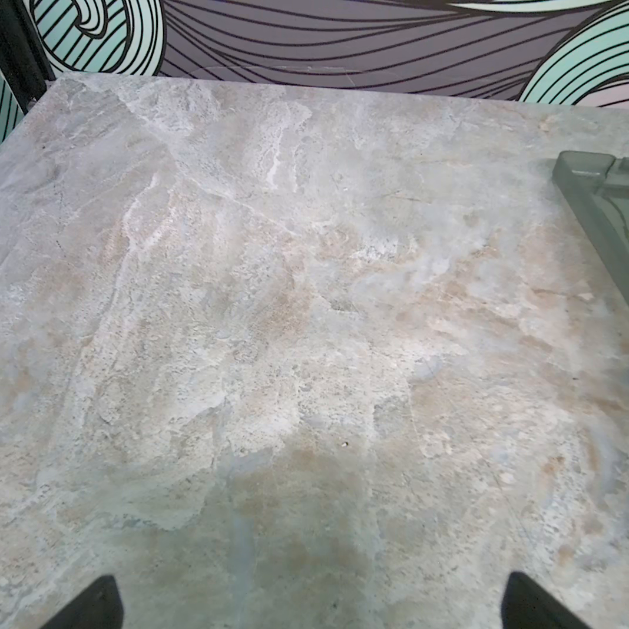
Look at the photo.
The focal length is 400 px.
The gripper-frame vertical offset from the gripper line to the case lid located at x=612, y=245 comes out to 1.6 inches up.
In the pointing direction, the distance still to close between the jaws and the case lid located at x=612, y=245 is 6.8 inches.
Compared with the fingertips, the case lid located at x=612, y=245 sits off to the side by 7.1 inches right.
